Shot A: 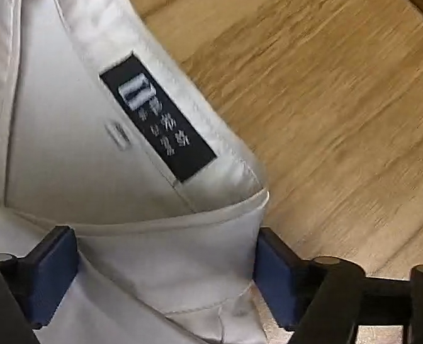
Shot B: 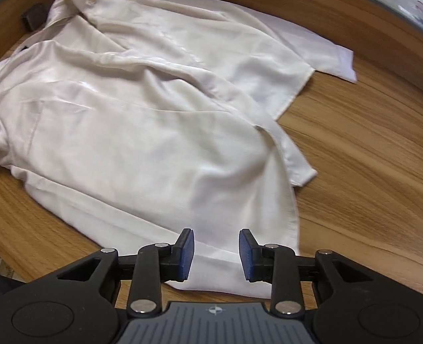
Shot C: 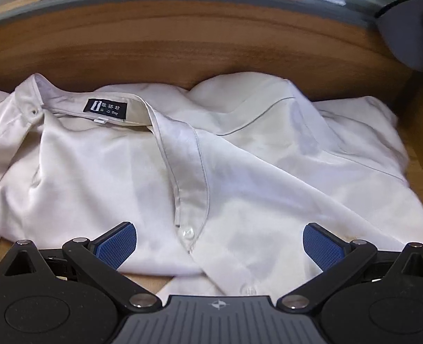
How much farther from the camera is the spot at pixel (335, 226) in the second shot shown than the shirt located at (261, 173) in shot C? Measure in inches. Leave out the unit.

2.6

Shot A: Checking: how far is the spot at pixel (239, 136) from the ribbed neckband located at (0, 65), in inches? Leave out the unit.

4.2

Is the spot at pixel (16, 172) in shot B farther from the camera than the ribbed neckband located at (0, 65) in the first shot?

Yes.

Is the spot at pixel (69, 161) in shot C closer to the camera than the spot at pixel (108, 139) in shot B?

Yes.

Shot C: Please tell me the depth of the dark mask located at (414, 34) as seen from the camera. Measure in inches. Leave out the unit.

6.8

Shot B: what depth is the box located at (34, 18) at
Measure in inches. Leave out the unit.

15.1

